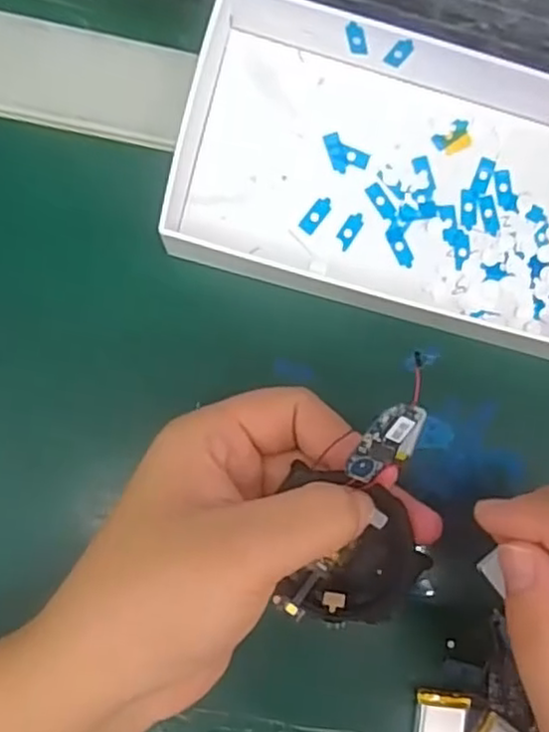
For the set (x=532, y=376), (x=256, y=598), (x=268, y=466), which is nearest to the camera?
(x=256, y=598)

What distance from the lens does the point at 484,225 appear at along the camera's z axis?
0.30 metres

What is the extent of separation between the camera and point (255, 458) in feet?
0.73

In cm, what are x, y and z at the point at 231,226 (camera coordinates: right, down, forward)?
(-1.7, -5.4, 29.2)

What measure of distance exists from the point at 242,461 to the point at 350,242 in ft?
0.39

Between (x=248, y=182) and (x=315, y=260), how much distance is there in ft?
0.14

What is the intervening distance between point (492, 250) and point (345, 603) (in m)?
0.16

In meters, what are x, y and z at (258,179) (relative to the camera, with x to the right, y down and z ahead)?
(-0.006, -0.073, 0.298)

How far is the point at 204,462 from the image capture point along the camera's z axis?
0.690ft

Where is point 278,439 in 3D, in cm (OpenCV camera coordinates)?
(0.2, 2.4, 22.4)

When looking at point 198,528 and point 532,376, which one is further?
point 532,376

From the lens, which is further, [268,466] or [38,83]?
[38,83]

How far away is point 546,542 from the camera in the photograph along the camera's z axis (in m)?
0.18

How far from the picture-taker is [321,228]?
29.5cm

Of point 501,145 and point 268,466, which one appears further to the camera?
point 501,145

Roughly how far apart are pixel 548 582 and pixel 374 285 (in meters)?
0.15

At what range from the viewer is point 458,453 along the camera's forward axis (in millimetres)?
279

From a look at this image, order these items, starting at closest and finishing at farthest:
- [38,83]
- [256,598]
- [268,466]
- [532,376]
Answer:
[256,598] < [268,466] < [532,376] < [38,83]

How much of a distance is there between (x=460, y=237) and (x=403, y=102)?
0.194 feet

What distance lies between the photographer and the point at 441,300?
0.955 feet

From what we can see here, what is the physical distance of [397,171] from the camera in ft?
0.98

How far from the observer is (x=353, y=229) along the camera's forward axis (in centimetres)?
29.6

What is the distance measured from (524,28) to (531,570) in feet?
0.70
